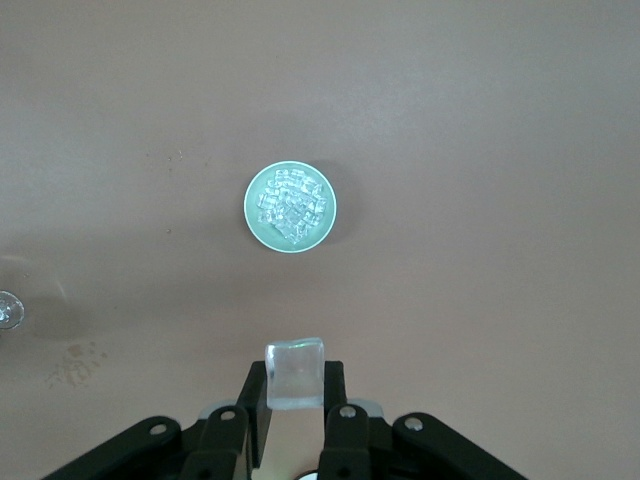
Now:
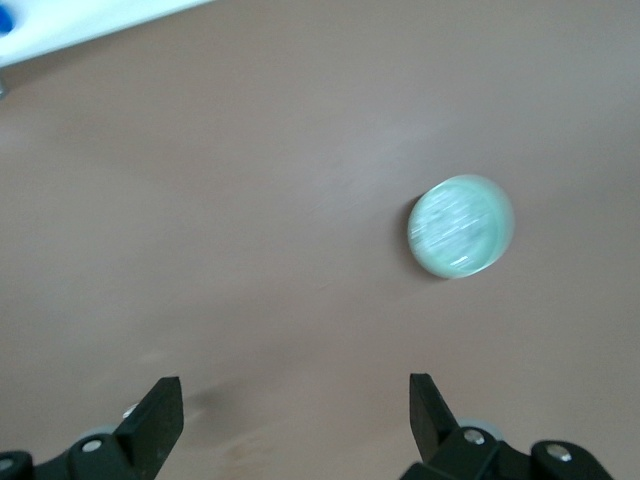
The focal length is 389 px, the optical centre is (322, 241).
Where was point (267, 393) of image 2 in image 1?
[106, 309]
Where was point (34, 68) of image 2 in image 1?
out of view
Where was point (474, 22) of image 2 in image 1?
out of view
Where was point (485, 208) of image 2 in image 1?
[322, 194]
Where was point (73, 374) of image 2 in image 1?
out of view
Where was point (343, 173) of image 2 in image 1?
[203, 128]
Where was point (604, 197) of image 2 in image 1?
[460, 210]
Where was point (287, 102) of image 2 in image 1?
[158, 44]
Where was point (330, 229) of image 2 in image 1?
[182, 179]
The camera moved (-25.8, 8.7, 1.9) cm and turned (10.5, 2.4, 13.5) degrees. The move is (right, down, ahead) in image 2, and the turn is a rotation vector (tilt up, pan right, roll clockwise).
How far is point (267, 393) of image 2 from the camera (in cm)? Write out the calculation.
Match in image 1: (106, 309)
Lens distortion: small
Corrected for the turn = (106, 309) rotated by (-10.5, -2.4, -13.5) degrees = (102, 444)
Shift in x = 102 - 267 = -165 px
Pixels from centre = 102 - 322 = -220 px
Depth = (focal length * move right - pixels from centre * move ahead) / shift = (389 * (-25.8) - (-220) * 1.9) / (-165) = (-10036.2 - (-418)) / (-165) = -9618.2 / (-165) = 58.3 cm
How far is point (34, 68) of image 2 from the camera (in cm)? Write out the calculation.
Match in image 1: out of view, so can't triangulate
Depth by eye: about 53.2 cm
